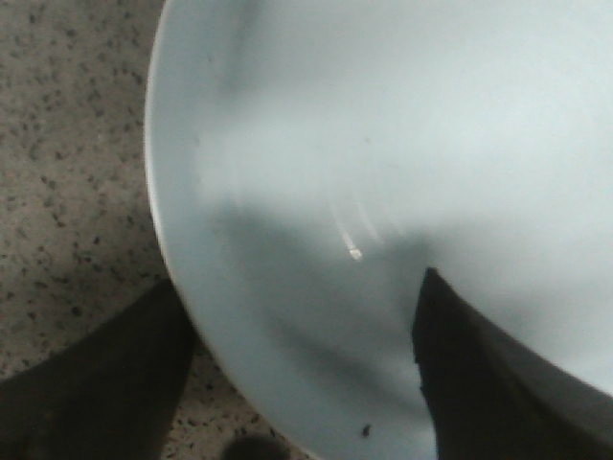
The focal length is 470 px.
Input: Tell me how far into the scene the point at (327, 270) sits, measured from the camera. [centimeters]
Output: 12.6
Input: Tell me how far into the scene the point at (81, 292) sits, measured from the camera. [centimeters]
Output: 12.4
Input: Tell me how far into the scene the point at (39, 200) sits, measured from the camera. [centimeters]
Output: 12.2
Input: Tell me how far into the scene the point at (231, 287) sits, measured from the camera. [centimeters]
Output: 11.7
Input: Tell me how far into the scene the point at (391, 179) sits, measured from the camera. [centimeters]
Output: 12.5
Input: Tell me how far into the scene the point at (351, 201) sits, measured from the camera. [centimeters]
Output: 12.5
